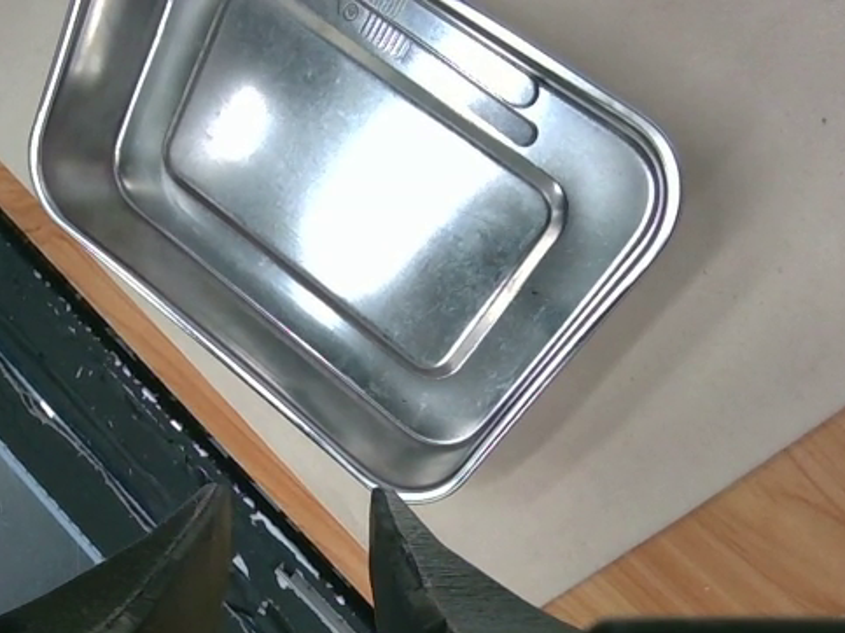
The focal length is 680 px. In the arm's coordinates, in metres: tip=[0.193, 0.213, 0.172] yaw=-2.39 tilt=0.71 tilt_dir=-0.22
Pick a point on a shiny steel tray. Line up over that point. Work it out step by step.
Shiny steel tray: pixel (373, 196)
Where the gripper would land: (476, 363)
Offset right in the image ~ -0.047 m
Offset up in the image ~ 0.067 m
Image right, in the arm's axes = (cos(yaw), sin(yaw)) = (cos(-2.39), sin(-2.39)) = (-0.731, -0.683)
Image up, in the arm's axes = (-sin(yaw), cos(yaw)) = (0.683, -0.731)
Move = offset right * image right + offset up * image up = -0.047 * (-0.731, -0.683) + 0.067 * (0.683, -0.731) = (0.080, -0.017) m
Target = tip + move = (0.193, 0.213) + (0.080, -0.017) = (0.273, 0.196) m
Distance to move = sqrt(0.080**2 + (-0.017)**2) = 0.082 m
Already lined up (within 0.02 m)? 0.082 >= 0.02, so no
